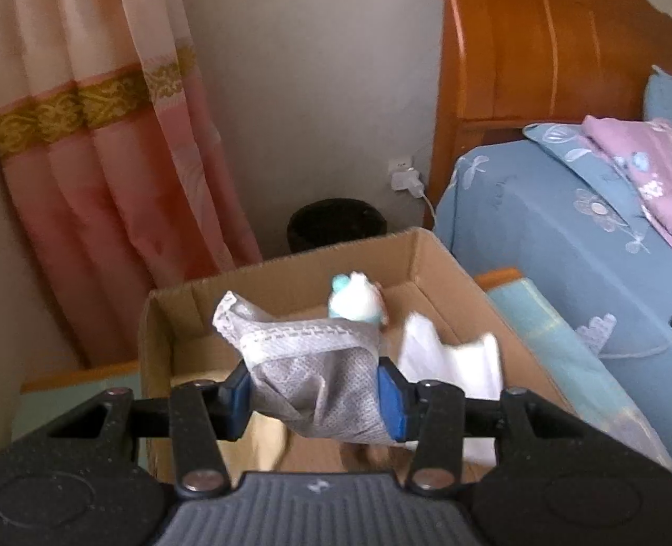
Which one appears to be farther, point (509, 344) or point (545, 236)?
point (545, 236)

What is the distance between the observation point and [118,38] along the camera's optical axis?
365 millimetres

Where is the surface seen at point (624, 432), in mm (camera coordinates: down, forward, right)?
(140, 255, 256)

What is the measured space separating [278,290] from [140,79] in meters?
0.342

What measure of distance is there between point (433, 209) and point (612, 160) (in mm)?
531

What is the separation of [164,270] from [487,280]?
44.7 centimetres

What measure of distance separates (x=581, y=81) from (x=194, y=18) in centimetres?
111.4

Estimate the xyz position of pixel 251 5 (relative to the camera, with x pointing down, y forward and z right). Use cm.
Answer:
(-59.5, 70.9, -18.1)

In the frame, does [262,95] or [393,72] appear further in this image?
[393,72]

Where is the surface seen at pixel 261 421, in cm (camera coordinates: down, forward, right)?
(10.2, 25.4, -5.1)

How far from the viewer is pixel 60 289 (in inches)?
18.89

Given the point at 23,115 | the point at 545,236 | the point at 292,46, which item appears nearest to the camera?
the point at 23,115

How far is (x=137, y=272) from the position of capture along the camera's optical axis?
1.732ft

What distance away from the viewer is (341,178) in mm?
1084

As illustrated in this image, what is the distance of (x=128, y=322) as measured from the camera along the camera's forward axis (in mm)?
557

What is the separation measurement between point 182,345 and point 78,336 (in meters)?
0.350

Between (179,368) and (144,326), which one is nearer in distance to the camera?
(144,326)

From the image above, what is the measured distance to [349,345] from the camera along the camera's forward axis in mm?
139

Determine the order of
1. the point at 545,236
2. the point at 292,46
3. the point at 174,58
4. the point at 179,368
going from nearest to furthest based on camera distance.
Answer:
the point at 179,368 < the point at 174,58 < the point at 545,236 < the point at 292,46

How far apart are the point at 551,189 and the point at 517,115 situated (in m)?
0.270

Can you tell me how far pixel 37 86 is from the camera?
335mm

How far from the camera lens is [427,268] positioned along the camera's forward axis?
1.182 feet

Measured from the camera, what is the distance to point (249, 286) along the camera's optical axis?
32.1 centimetres
